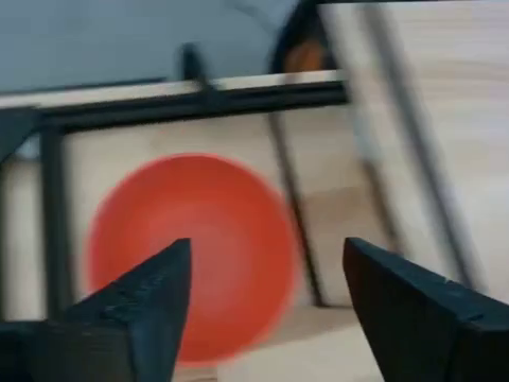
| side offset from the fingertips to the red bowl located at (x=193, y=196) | left 51 millimeters |
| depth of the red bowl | 314 millimeters |
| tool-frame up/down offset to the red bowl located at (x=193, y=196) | down 54 millimeters |
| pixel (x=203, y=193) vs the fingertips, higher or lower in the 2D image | higher |
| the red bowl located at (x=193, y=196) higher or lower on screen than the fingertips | higher |
